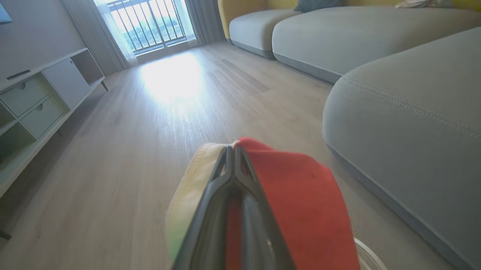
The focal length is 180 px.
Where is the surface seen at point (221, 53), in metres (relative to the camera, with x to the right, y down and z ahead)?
(-0.226, -0.994, 2.407)

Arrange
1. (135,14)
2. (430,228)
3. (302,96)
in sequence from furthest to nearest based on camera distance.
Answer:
(135,14) > (302,96) > (430,228)

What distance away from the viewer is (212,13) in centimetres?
302.2

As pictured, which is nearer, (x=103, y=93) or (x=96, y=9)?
(x=103, y=93)

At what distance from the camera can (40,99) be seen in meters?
1.085

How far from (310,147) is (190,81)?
1355 mm

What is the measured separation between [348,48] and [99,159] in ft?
4.795

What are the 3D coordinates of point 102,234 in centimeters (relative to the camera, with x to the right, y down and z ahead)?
(-49.5, 38.2, 65.0)

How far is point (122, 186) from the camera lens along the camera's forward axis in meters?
0.830

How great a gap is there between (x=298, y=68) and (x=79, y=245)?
151.0 centimetres

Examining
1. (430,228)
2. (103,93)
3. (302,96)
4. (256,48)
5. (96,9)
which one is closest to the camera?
(430,228)

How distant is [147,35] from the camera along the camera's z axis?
9.717 feet

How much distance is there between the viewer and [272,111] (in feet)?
3.498

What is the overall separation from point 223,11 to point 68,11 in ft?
6.751

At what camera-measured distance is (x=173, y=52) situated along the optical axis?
312.9 cm

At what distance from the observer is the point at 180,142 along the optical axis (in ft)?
3.290

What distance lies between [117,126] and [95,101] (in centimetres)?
91.6

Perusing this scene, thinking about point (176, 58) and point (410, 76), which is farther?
point (176, 58)

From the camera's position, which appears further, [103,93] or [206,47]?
[206,47]

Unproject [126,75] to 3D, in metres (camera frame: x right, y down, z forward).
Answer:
(-1.575, -0.768, 2.563)

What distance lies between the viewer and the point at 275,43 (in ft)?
4.982

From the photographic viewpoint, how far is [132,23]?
9.203 ft

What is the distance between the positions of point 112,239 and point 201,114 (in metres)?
0.781
